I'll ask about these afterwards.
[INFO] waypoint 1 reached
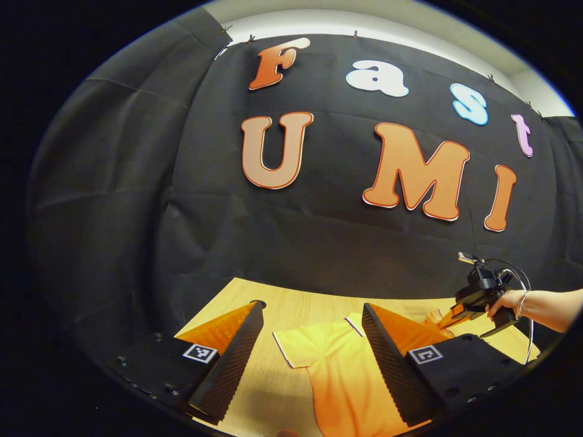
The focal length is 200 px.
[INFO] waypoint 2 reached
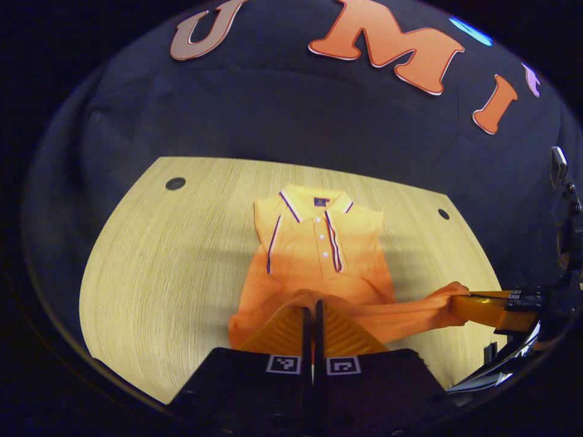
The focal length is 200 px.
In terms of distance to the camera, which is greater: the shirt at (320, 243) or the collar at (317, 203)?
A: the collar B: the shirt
A
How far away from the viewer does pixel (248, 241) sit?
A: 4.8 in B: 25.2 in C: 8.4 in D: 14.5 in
D
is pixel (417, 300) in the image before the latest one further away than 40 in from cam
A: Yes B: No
B
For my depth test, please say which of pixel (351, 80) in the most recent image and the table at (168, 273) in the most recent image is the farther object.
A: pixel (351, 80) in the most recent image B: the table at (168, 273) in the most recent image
A
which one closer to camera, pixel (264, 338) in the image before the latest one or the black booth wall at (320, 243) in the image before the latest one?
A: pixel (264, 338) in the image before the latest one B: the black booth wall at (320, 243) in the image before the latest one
A
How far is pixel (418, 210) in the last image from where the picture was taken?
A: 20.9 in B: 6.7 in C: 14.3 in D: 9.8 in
A
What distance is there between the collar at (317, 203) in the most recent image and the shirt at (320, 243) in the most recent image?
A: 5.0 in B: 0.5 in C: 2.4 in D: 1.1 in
A
